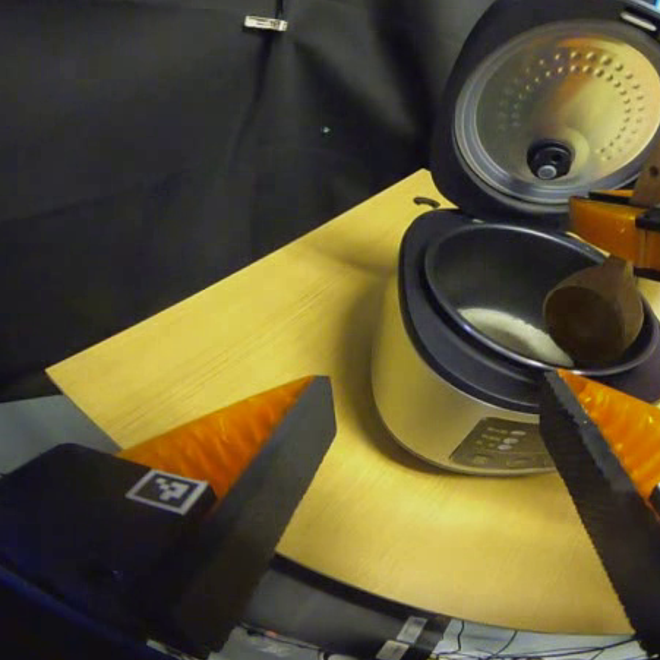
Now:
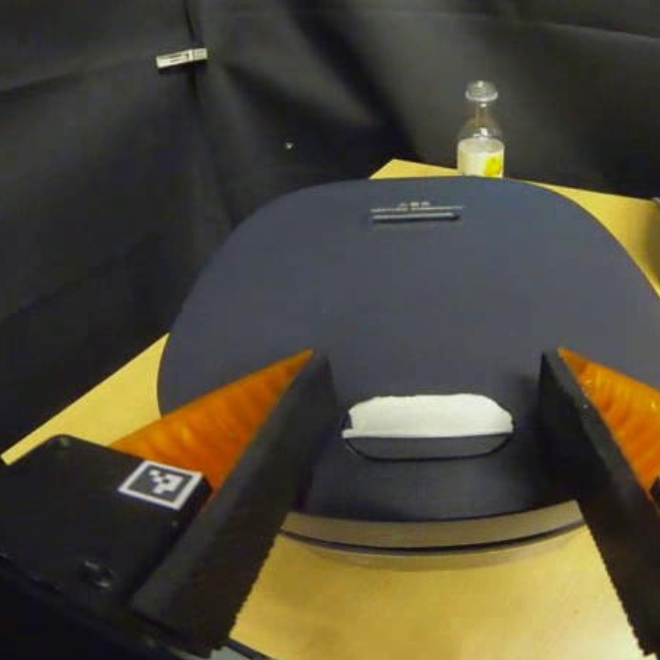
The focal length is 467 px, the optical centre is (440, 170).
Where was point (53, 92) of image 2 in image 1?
[148, 16]
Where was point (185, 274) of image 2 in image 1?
[188, 218]
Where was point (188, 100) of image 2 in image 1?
[256, 62]
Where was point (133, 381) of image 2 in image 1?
[208, 301]
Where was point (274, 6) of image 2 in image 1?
[363, 6]
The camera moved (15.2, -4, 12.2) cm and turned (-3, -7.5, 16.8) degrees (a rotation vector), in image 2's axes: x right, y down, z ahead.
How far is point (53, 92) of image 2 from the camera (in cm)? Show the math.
Same point in image 1: (148, 16)
Lens distortion: too large to triangulate
Estimated depth ≈ 53.8 cm
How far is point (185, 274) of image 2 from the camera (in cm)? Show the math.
Same point in image 1: (188, 218)
Lens distortion: too large to triangulate
Estimated depth ≈ 82.5 cm
